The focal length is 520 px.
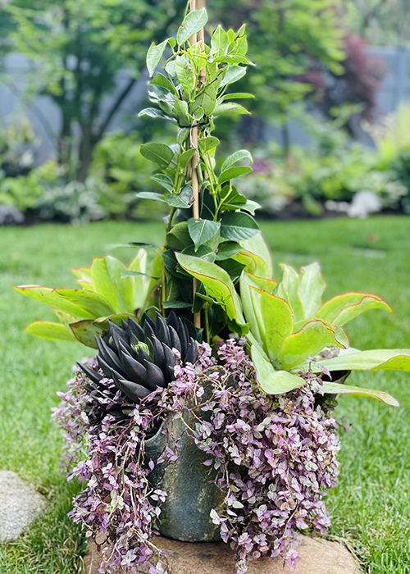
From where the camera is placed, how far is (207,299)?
129cm

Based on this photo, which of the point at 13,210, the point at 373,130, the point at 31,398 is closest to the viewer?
the point at 31,398

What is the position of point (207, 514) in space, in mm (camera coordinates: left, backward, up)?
(-7, -1278, -559)

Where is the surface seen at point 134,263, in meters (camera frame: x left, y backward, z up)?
(0.24, -1.74, 0.08)

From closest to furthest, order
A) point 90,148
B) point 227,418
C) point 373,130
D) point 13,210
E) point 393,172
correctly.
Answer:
point 227,418 < point 13,210 < point 90,148 < point 393,172 < point 373,130

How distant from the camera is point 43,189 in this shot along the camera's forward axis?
7.04m

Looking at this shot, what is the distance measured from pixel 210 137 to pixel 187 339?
50 centimetres

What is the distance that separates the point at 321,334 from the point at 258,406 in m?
0.23

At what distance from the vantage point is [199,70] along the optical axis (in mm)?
1222

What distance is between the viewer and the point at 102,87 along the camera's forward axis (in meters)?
7.57

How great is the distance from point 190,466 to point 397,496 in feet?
2.57

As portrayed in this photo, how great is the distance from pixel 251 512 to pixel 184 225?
718 millimetres

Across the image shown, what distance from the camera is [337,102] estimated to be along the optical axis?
44.9 feet

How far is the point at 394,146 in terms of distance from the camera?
999cm

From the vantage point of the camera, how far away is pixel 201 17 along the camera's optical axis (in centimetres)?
119

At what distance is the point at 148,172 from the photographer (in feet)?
25.7

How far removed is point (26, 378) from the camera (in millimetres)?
2463

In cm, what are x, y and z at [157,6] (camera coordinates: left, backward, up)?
(69, -749, 405)

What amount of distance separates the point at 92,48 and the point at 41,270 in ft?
14.8

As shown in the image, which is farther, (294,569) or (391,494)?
(391,494)

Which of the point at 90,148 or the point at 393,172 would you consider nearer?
the point at 90,148

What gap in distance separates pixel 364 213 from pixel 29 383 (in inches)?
272

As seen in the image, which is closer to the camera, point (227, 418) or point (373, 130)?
point (227, 418)
